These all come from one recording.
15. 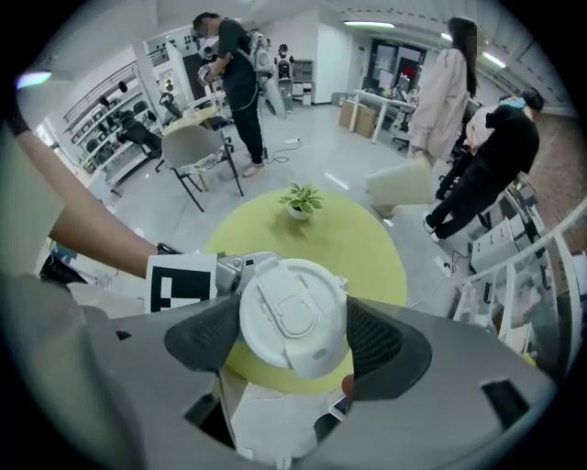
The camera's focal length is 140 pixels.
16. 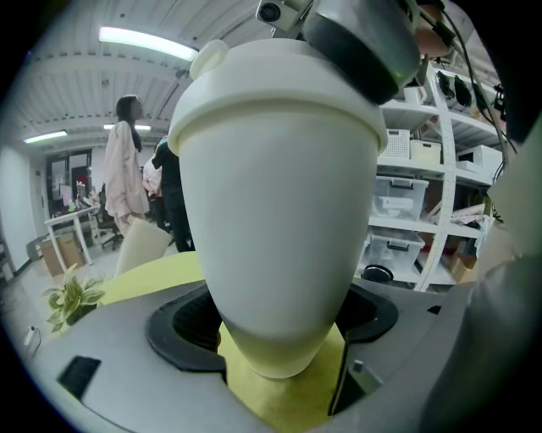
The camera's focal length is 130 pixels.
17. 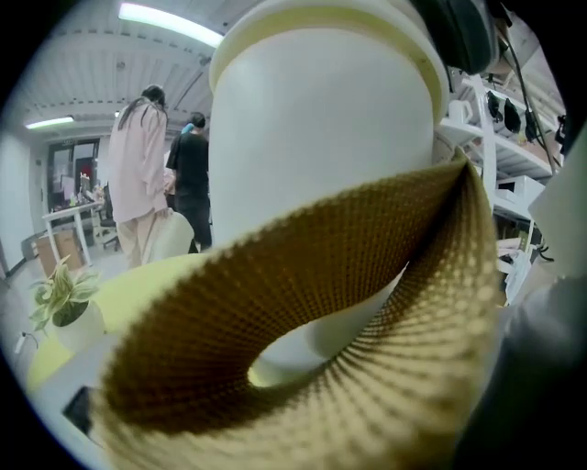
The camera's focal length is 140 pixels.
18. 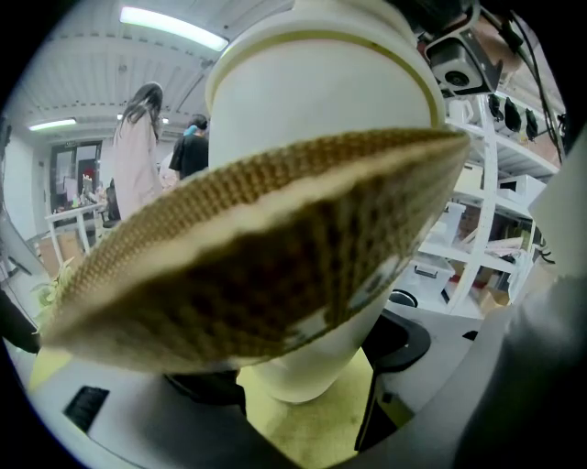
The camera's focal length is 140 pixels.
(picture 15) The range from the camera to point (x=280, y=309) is 9.3 centimeters.
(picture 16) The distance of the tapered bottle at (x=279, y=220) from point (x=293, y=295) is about 5.0 centimeters.
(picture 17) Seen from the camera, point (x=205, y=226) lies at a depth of 124.3 centimeters.
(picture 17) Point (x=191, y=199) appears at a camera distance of 106.7 centimeters.
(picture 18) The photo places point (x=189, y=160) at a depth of 98.8 centimeters.
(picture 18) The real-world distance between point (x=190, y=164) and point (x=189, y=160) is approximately 3.8 centimeters.
